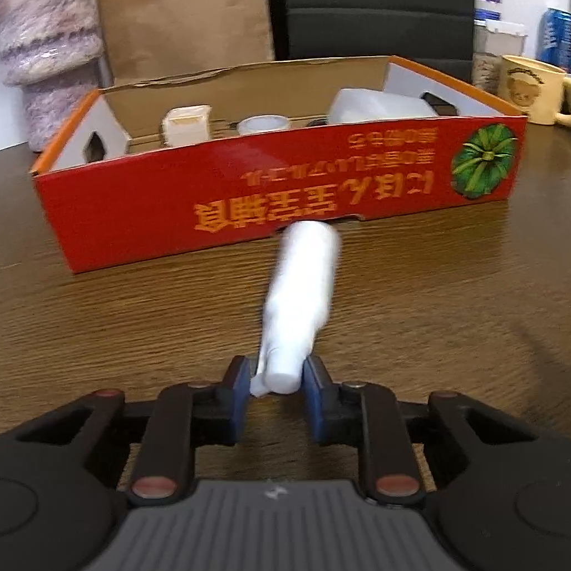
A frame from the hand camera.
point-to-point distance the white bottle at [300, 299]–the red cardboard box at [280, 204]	8.1 cm
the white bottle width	2.9 cm
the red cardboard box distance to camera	24.4 cm
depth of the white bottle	18.0 cm
